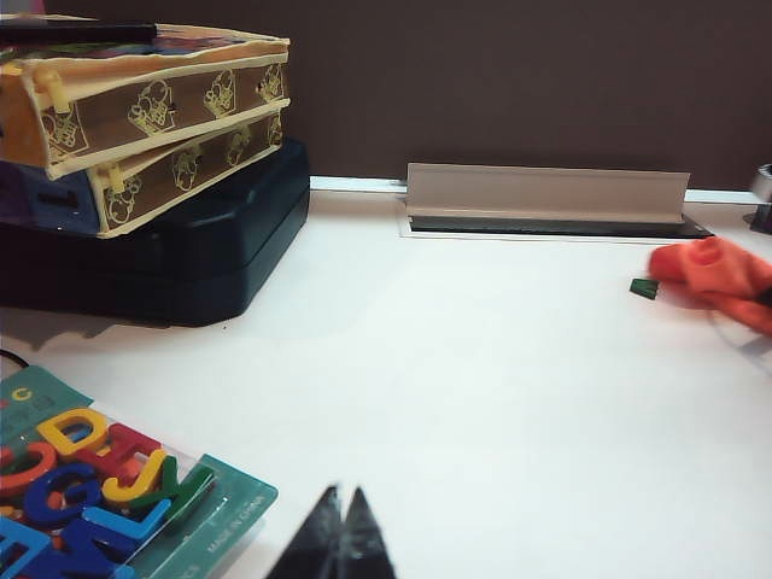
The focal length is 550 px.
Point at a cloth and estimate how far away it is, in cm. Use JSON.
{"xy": [712, 272], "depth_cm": 48.7}
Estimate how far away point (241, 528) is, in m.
0.243
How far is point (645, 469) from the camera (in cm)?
32.5
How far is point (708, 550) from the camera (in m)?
0.279
